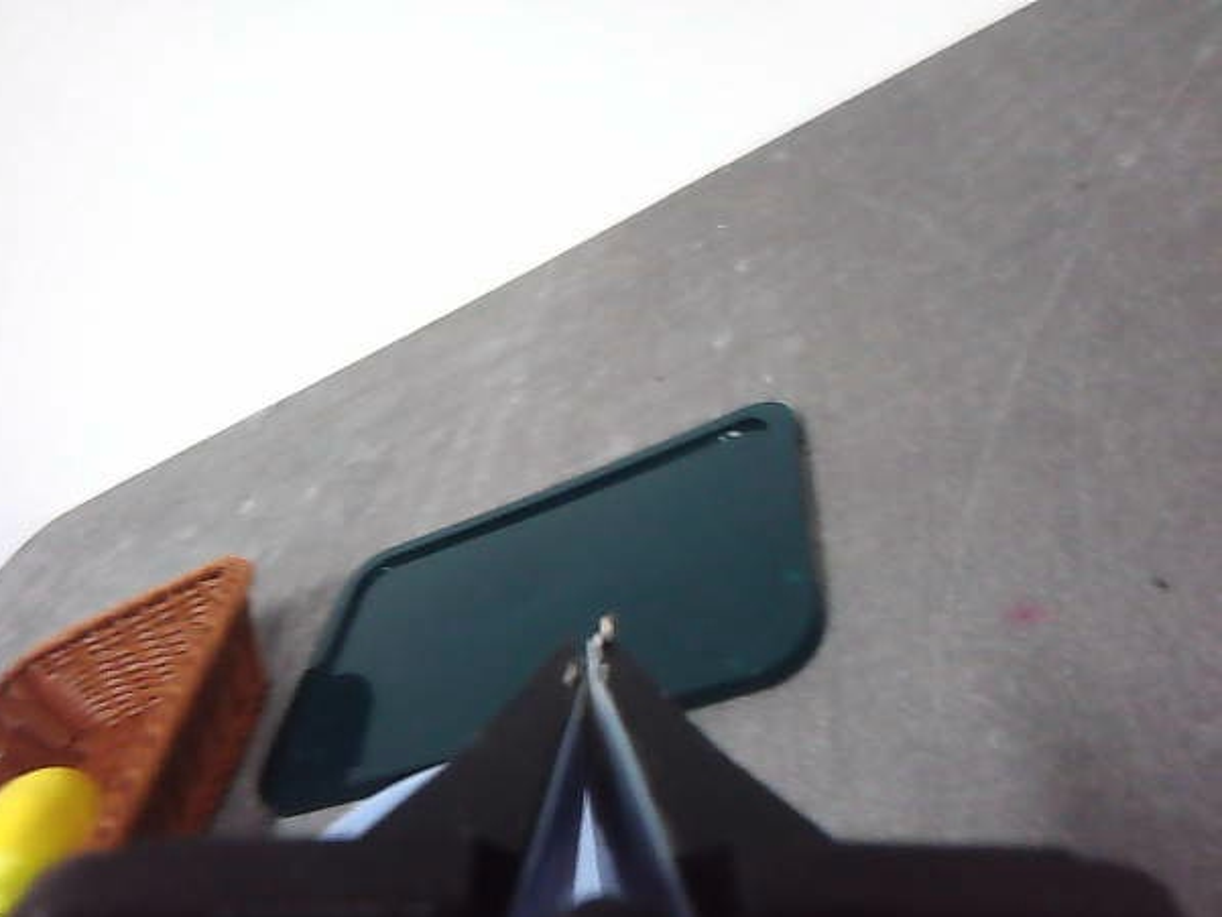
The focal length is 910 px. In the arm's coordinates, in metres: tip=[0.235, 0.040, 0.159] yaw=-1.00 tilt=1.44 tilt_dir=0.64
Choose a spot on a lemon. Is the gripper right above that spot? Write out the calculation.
Lemon: pixel (23, 836)
Spot straight below the gripper: below the image
Gap right in the image ≈ -0.313 m
Gap up in the image ≈ 0.166 m
Image right, in the arm's axes = (cos(yaw), sin(yaw)) = (cos(-1.00), sin(-1.00)) = (0.540, -0.841)
Image up, in the arm's axes = (-sin(yaw), cos(yaw)) = (0.841, 0.540)
Move = gap right · image right + gap up · image up = -0.313 · (0.540, -0.841) + 0.166 · (0.841, 0.540) = (-0.029, 0.353) m
Goal = tip + move = (0.235, 0.040) + (-0.029, 0.353) = (0.206, 0.393) m
Distance to move = √((-0.029)² + 0.353²) = 0.354 m
Lined up (within 0.02 m)? 0.354 ≥ 0.02, so no
